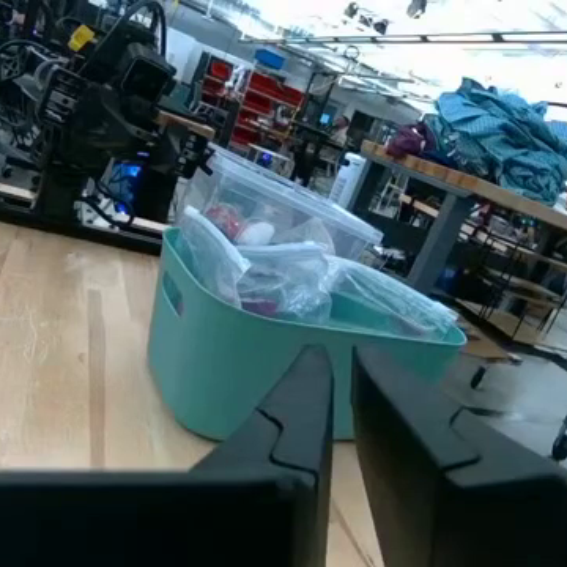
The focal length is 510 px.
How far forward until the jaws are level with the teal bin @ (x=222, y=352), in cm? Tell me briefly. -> The teal bin: 22.8 centimeters.
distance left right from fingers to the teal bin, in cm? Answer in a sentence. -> It's 5.5 centimeters left.
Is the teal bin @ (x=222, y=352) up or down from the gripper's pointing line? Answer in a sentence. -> You'd move down.
